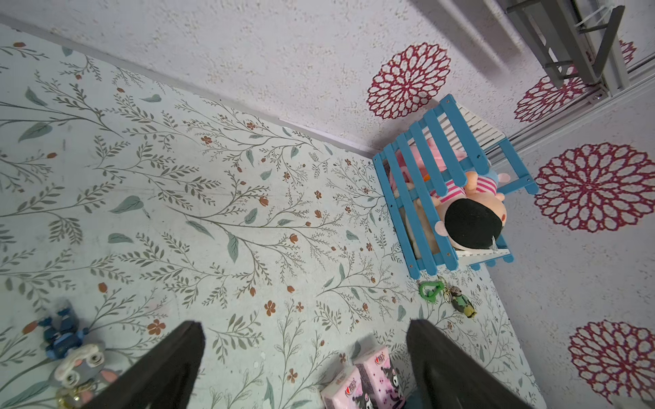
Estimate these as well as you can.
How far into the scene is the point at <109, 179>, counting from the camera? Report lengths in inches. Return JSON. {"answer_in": 10.9}
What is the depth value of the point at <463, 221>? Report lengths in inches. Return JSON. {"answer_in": 17.1}
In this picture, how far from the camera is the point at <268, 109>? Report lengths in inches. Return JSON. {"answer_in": 19.6}
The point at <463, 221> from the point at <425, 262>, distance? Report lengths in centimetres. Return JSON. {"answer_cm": 10.4}
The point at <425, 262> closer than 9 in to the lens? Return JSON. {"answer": false}
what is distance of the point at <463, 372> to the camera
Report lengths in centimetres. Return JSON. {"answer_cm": 6.5}
